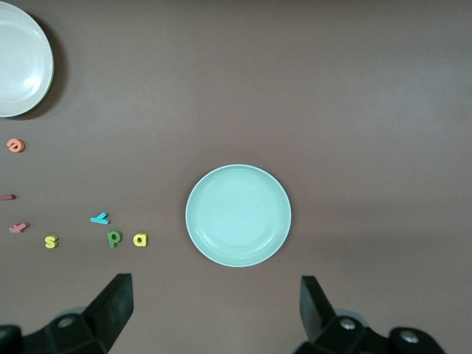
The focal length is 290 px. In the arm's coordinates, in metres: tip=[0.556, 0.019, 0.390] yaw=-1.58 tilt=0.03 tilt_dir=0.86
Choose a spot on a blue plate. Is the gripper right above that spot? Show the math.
Blue plate: at (238, 214)
Spot straight below the gripper: (235, 190)
Error right in the picture ≈ 0.005 m
Error up in the picture ≈ -0.048 m
Picture right, in the arm's axes = (cos(yaw), sin(yaw)) = (cos(-1.58), sin(-1.58)) = (-0.009, -1.000)
Picture up, in the arm's axes = (-sin(yaw), cos(yaw)) = (1.000, -0.009)
Move = error right × picture right + error up × picture up = 0.005 × (-0.009, -1.000) + (-0.048) × (1.000, -0.009) = (-0.048, -0.005) m
Goal = tip + move = (0.556, 0.019) + (-0.048, -0.005) = (0.508, 0.014) m
Distance to move = √((-0.048)² + (-0.005)²) = 0.048 m
Lined up (within 0.02 m)? 0.048 ≥ 0.02, so no
